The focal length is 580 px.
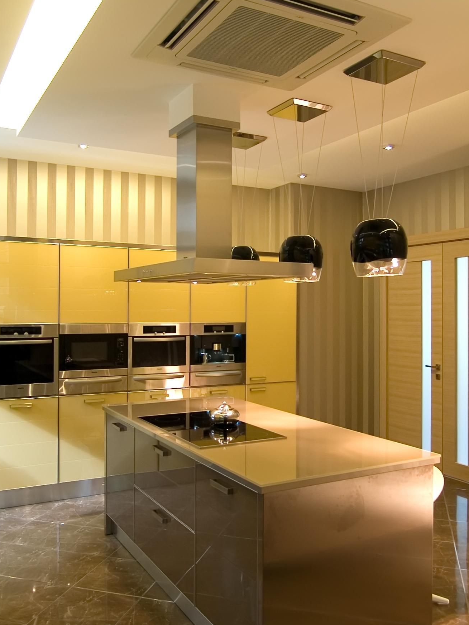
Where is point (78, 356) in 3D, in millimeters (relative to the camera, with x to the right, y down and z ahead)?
(-1267, 360, 4749)

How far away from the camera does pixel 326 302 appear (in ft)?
20.2

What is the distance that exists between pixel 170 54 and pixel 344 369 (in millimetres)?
4359

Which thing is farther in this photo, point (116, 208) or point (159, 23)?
point (116, 208)

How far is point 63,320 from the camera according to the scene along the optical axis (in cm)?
468

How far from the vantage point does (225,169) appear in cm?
319

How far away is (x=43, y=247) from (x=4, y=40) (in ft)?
6.56

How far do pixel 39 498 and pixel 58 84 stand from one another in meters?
3.18

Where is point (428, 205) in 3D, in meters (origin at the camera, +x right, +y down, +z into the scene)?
(1.86, -1.03, 5.61)

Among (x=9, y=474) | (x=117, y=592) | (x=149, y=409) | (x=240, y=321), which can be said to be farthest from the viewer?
(x=240, y=321)

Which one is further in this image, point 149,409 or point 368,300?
point 368,300

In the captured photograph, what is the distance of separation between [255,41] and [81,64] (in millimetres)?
828

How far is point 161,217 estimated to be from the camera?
18.5ft

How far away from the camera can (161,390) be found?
16.6 ft

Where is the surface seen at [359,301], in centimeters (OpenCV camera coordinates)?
(136, -13, 638)

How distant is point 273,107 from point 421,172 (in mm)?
2677

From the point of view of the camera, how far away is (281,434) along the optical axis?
9.84 feet

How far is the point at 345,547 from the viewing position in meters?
2.29

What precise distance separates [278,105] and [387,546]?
227 centimetres

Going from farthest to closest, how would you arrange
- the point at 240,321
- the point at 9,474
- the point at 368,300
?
the point at 368,300 → the point at 240,321 → the point at 9,474

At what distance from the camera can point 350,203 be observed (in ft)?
20.9

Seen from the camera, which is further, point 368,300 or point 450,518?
point 368,300

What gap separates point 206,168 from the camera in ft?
10.3
